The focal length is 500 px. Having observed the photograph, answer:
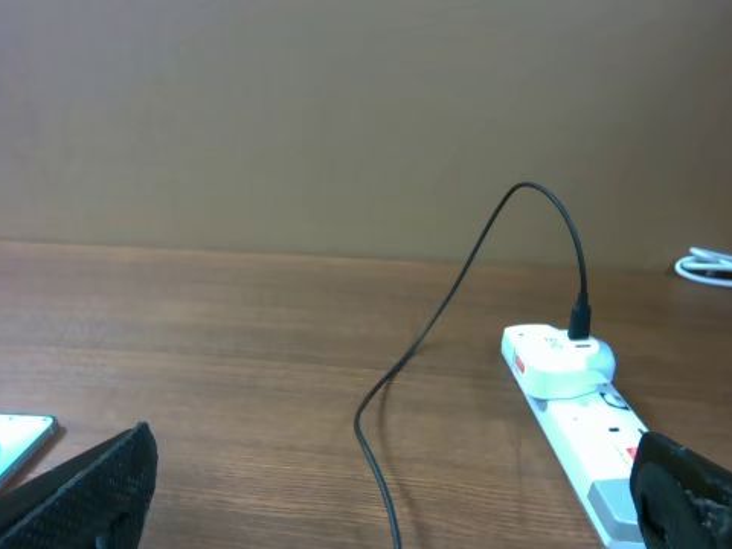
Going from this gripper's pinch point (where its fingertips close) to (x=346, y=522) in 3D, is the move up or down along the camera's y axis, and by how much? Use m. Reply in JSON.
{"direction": "down", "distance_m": 0.112}

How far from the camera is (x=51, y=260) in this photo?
0.643 m

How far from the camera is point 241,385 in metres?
0.412

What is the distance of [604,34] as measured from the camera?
50.6cm

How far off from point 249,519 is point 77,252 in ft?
1.667

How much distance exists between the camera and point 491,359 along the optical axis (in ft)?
1.447

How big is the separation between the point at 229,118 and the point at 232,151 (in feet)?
0.131

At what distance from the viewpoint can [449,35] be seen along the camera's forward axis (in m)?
0.527

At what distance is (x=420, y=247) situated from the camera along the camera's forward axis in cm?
63.9

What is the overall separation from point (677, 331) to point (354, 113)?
0.419 m

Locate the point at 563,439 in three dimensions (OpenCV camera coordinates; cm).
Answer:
(13.3, 11.2, 32.5)

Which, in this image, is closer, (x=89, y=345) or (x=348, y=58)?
(x=89, y=345)

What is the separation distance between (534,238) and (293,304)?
31.1cm

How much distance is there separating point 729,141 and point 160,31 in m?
0.655

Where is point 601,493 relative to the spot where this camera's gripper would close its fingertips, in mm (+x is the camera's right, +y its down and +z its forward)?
(132, 93, 184)

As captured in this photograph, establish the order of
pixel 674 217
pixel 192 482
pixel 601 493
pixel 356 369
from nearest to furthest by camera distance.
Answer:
pixel 601 493 < pixel 192 482 < pixel 356 369 < pixel 674 217

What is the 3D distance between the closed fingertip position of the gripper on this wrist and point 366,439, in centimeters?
27.2

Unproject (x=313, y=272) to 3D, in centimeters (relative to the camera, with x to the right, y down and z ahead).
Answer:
(-6.3, -0.3, 60.8)

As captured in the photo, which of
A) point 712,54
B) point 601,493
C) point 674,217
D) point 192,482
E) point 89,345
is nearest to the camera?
point 601,493

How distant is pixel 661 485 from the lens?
8.2 centimetres

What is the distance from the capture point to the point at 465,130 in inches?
22.38

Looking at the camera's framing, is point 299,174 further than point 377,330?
Yes

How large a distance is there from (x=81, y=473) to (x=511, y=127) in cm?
56.5

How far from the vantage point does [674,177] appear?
561mm

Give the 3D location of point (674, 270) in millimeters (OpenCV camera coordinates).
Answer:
(390, -5, 599)

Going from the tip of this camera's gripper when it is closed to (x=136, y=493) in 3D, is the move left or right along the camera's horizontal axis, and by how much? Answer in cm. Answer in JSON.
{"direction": "left", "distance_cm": 4.6}

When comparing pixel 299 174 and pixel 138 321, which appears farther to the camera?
pixel 299 174
